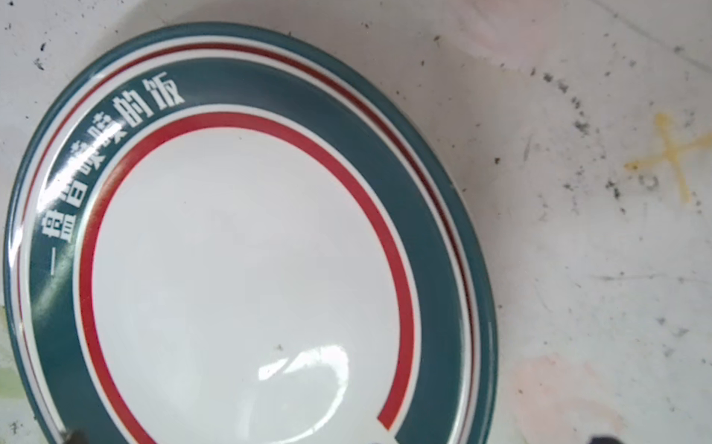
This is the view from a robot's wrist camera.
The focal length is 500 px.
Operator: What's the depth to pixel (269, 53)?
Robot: Roughly 6.2 inches
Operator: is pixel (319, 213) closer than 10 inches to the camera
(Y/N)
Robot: Y
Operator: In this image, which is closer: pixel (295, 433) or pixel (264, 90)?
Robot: Pixel (264, 90)
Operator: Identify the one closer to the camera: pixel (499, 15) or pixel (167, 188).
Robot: Pixel (499, 15)
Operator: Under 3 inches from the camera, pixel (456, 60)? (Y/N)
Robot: N
